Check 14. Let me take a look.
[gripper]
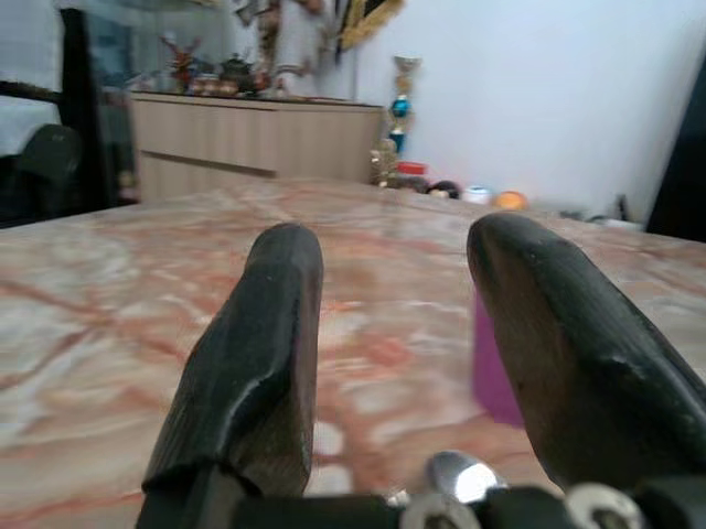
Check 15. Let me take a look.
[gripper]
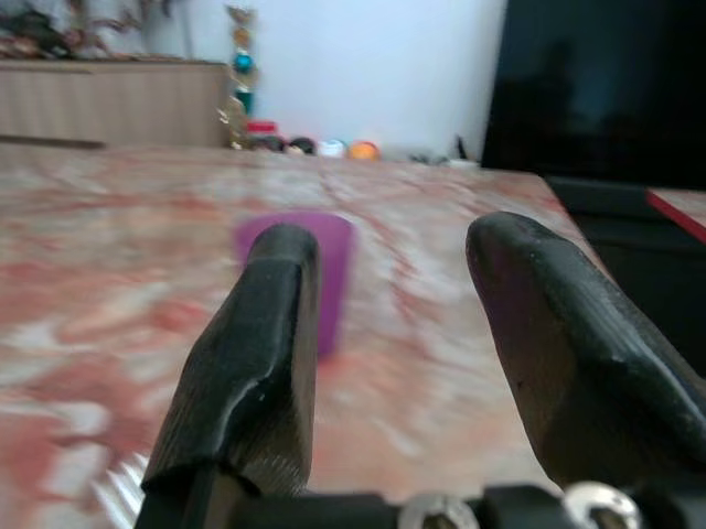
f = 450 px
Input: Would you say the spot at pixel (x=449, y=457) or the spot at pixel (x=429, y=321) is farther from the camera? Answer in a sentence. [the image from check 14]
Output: Comparing how far the spot at pixel (x=449, y=457) and the spot at pixel (x=429, y=321) are from the camera, the farther is the spot at pixel (x=429, y=321).
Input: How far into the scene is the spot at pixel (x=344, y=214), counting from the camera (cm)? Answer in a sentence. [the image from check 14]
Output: The spot at pixel (x=344, y=214) lies at roughly 76.9 centimeters from the camera.
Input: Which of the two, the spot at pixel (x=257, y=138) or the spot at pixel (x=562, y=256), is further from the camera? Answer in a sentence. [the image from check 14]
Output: From the camera's viewpoint, the farther of the spot at pixel (x=257, y=138) and the spot at pixel (x=562, y=256) is the spot at pixel (x=257, y=138).
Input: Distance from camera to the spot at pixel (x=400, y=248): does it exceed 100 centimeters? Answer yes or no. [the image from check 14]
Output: no
